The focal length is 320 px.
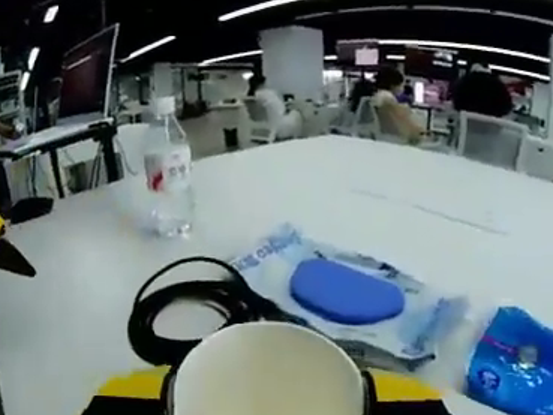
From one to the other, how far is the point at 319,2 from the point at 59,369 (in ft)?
20.051

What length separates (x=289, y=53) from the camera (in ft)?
17.750

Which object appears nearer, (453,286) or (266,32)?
(453,286)

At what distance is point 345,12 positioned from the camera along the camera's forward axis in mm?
5006

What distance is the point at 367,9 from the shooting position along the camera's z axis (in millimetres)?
4696

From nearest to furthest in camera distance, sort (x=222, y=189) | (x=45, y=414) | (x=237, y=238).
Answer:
(x=45, y=414) < (x=237, y=238) < (x=222, y=189)

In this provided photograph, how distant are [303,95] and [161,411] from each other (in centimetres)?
604.3

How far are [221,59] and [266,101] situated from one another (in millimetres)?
2961

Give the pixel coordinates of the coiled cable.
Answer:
(183,304)

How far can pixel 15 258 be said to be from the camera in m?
0.200

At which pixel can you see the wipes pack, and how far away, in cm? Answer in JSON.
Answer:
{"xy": [355, 298], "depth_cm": 25.0}

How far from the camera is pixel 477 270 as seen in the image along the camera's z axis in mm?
303

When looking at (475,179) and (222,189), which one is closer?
(222,189)

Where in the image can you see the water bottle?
[168,176]

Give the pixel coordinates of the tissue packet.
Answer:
(541, 370)

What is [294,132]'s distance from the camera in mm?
3445

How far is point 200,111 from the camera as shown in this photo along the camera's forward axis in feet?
18.435

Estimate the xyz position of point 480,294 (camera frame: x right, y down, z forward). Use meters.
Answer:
(0.207, 0.083, 0.262)

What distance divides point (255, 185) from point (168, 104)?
0.285 meters

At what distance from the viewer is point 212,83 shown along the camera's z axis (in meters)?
5.540

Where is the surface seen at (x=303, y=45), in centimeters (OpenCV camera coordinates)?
(52.3, -305.2, 538.2)
